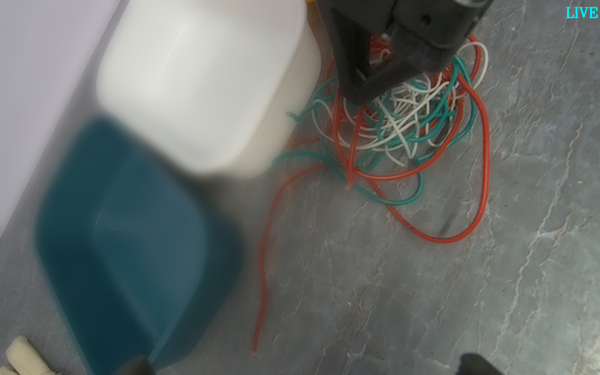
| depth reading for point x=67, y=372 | 362 mm |
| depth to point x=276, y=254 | 269 mm |
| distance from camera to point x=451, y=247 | 210 mm |
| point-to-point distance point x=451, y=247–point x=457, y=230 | 11 mm |
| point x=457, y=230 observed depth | 211 mm |
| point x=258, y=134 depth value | 239 mm |
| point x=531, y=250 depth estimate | 190 mm |
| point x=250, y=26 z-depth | 338 mm |
